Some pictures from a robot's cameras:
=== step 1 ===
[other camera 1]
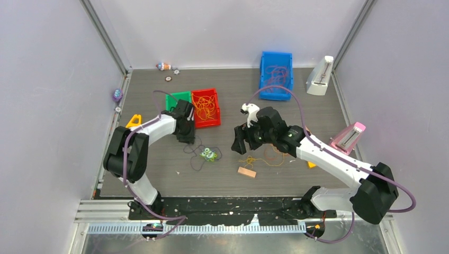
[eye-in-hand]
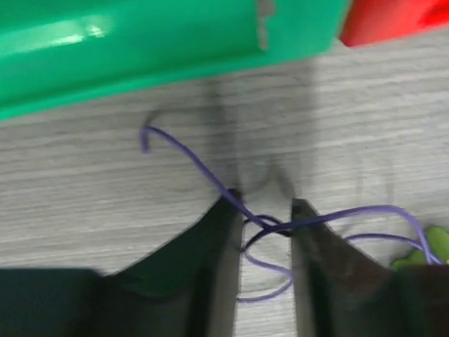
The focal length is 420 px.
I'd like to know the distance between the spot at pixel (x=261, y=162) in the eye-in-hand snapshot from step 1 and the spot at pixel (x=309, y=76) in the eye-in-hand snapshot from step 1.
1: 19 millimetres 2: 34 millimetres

2

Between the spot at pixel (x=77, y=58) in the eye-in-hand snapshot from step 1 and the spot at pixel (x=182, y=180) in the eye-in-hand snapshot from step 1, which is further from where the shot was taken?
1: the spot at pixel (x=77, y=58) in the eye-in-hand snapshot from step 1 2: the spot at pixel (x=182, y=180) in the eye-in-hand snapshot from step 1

2

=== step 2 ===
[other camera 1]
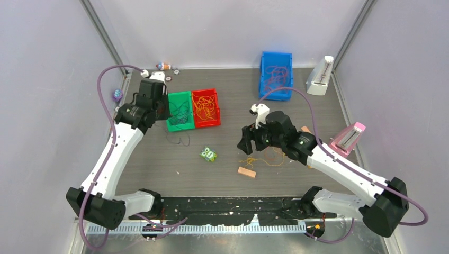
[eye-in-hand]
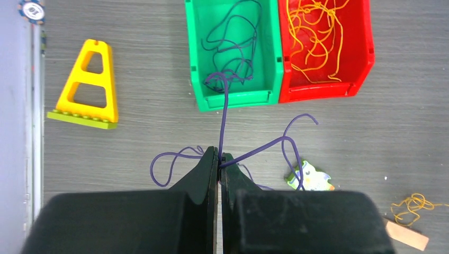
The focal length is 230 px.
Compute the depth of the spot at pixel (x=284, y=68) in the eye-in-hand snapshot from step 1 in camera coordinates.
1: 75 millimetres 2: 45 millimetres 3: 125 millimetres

3

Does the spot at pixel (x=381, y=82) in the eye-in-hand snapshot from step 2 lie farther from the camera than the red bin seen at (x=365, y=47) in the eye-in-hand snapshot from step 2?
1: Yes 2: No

1

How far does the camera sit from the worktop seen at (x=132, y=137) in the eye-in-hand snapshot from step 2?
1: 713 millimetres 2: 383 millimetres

2

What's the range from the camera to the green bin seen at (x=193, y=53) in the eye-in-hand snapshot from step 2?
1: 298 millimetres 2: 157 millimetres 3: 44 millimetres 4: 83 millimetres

1

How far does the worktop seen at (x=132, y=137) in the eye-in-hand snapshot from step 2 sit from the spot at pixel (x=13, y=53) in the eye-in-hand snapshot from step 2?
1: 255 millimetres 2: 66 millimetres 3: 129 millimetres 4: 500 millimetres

1

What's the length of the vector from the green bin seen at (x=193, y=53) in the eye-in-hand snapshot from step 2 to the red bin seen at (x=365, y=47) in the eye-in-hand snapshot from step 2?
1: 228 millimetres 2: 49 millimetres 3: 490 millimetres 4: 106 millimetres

1

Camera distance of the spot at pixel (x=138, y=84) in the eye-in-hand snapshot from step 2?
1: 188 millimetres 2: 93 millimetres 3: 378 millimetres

3

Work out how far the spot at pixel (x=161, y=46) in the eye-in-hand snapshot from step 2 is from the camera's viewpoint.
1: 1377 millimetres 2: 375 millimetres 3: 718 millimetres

2

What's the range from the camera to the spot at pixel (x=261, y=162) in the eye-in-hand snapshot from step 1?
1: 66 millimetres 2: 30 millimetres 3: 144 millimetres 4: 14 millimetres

3

